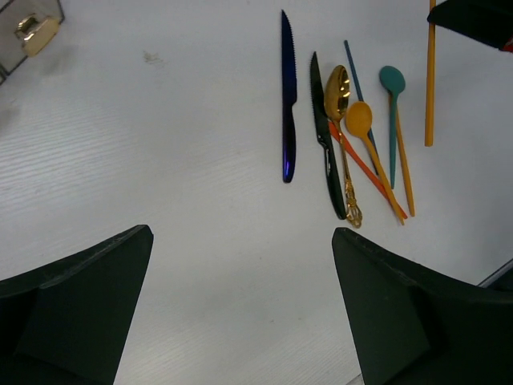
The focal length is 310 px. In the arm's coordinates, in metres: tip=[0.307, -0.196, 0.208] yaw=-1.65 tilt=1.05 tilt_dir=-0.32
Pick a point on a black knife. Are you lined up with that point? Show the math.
Black knife: pixel (328, 136)
Spot straight below the gripper: (178, 233)
Gap right in the picture ≈ 0.178 m
Gap up in the picture ≈ 0.121 m
Picture right, in the arm's axes = (cos(yaw), sin(yaw)) = (cos(-1.65), sin(-1.65)) = (-0.079, -0.997)
Picture up, in the arm's axes = (-sin(yaw), cos(yaw)) = (0.997, -0.079)
Move = gap right × picture right + gap up × picture up = 0.178 × (-0.079, -0.997) + 0.121 × (0.997, -0.079) = (0.107, -0.187) m
New position = tip + move = (0.307, -0.196) + (0.107, -0.187) = (0.414, -0.383) m
Distance to move = √(0.107² + (-0.187)²) = 0.215 m
Lined up (within 0.02 m)? 0.215 ≥ 0.02, so no
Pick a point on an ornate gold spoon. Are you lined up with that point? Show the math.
Ornate gold spoon: pixel (339, 84)
Spot straight below the gripper: (178, 233)
Gap right in the picture ≈ 0.178 m
Gap up in the picture ≈ 0.180 m
Picture right, in the arm's axes = (cos(yaw), sin(yaw)) = (cos(-1.65), sin(-1.65)) = (-0.079, -0.997)
Picture up, in the arm's axes = (-sin(yaw), cos(yaw)) = (0.997, -0.079)
Move = gap right × picture right + gap up × picture up = 0.178 × (-0.079, -0.997) + 0.180 × (0.997, -0.079) = (0.165, -0.192) m
New position = tip + move = (0.307, -0.196) + (0.165, -0.192) = (0.472, -0.388) m
Distance to move = √(0.165² + (-0.192)²) = 0.253 m
Lined up (within 0.02 m)? 0.253 ≥ 0.02, so no
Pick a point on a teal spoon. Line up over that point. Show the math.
Teal spoon: pixel (392, 81)
Spot straight below the gripper: (178, 233)
Gap right in the picture ≈ 0.279 m
Gap up in the picture ≈ 0.211 m
Picture right, in the arm's axes = (cos(yaw), sin(yaw)) = (cos(-1.65), sin(-1.65)) = (-0.079, -0.997)
Picture up, in the arm's axes = (-sin(yaw), cos(yaw)) = (0.997, -0.079)
Move = gap right × picture right + gap up × picture up = 0.279 × (-0.079, -0.997) + 0.211 × (0.997, -0.079) = (0.188, -0.295) m
New position = tip + move = (0.307, -0.196) + (0.188, -0.295) = (0.495, -0.491) m
Distance to move = √(0.188² + (-0.295)²) = 0.350 m
Lined up to begin with (within 0.02 m)? 0.350 ≥ 0.02, so no
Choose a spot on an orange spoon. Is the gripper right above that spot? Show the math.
Orange spoon: pixel (357, 119)
Spot straight below the gripper: (178, 233)
Gap right in the picture ≈ 0.218 m
Gap up in the picture ≈ 0.148 m
Picture right, in the arm's axes = (cos(yaw), sin(yaw)) = (cos(-1.65), sin(-1.65)) = (-0.079, -0.997)
Picture up, in the arm's axes = (-sin(yaw), cos(yaw)) = (0.997, -0.079)
Move = gap right × picture right + gap up × picture up = 0.218 × (-0.079, -0.997) + 0.148 × (0.997, -0.079) = (0.130, -0.229) m
New position = tip + move = (0.307, -0.196) + (0.130, -0.229) = (0.437, -0.425) m
Distance to move = √(0.130² + (-0.229)²) = 0.263 m
Lined up (within 0.02 m)? 0.263 ≥ 0.02, so no
